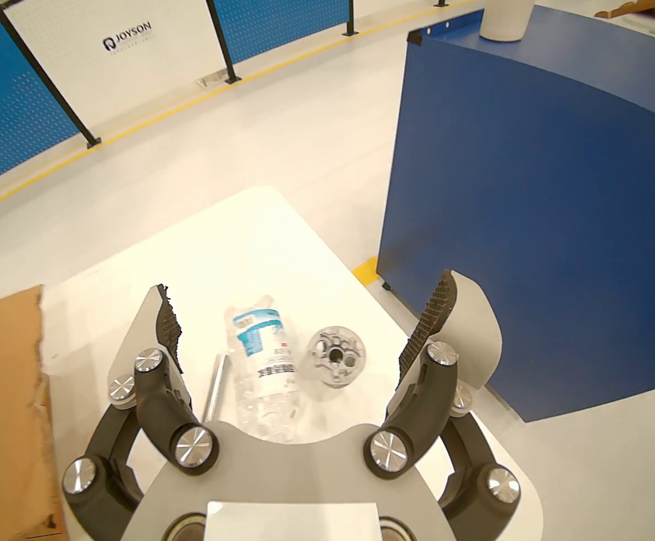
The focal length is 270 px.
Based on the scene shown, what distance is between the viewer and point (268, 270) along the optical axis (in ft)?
1.308

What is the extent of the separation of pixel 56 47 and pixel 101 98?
16.95 inches

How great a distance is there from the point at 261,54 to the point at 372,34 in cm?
133.7

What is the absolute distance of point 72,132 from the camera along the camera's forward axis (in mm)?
1938

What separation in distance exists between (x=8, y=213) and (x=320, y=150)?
2371 millimetres

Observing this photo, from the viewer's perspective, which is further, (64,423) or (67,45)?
(67,45)

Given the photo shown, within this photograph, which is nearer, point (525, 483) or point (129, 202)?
point (525, 483)

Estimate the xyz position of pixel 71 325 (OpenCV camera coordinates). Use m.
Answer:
(-0.398, 0.086, 0.364)

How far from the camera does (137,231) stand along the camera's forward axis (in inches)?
55.22

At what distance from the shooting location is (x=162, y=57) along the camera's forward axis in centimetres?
200.2

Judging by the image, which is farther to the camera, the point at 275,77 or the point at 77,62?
the point at 275,77

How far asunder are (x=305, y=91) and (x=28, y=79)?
210.9 centimetres

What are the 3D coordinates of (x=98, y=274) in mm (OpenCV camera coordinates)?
(-397, 8, 416)

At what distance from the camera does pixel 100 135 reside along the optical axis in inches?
81.85

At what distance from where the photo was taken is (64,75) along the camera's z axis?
168.2 cm

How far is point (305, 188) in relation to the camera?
4.873 feet

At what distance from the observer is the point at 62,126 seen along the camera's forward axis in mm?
1870
